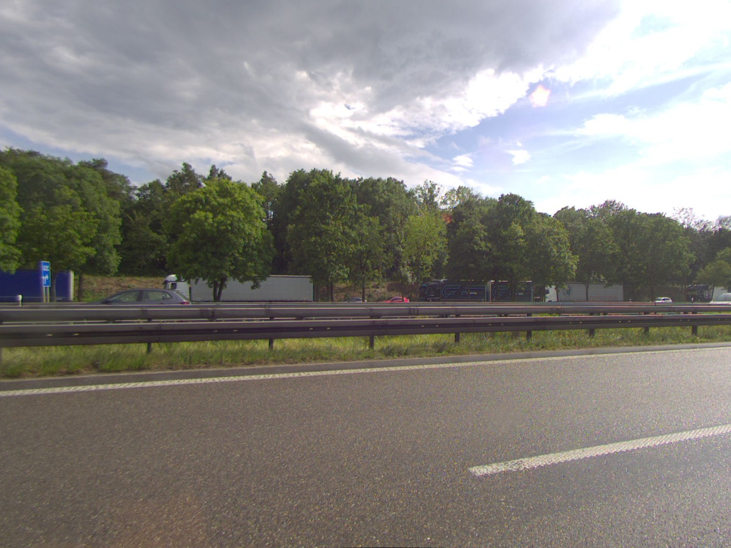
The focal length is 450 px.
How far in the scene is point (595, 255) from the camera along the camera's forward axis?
176 feet

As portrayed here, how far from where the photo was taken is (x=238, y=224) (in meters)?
34.3

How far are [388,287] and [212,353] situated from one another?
69.6 metres

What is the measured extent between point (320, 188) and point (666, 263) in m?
44.9

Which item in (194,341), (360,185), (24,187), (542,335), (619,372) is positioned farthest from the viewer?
(360,185)

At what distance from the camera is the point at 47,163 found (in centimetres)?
5395

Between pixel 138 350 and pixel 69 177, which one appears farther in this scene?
pixel 69 177

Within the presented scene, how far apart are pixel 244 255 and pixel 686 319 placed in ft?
101

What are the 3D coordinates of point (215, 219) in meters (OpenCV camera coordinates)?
(-10.56, -3.71, 32.64)

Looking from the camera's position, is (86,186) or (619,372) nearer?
(619,372)

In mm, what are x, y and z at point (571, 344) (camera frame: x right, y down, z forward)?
(4684, 1538, 9956)

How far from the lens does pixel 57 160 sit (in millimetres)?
56552

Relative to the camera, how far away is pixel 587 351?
29.3 feet

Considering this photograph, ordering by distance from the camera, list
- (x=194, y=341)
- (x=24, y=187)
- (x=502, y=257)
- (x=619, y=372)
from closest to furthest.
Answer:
(x=619, y=372), (x=194, y=341), (x=502, y=257), (x=24, y=187)

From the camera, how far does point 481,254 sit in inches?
1784

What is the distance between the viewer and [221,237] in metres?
34.3

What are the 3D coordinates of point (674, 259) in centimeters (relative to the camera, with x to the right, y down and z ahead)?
(3786, -169, 5295)

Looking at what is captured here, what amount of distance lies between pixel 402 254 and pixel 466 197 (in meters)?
39.1

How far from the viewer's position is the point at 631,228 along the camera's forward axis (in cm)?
5494

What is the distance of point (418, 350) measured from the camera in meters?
8.82

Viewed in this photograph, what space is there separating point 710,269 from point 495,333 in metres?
59.5

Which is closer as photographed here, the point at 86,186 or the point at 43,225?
the point at 43,225

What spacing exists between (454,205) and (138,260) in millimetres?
52101
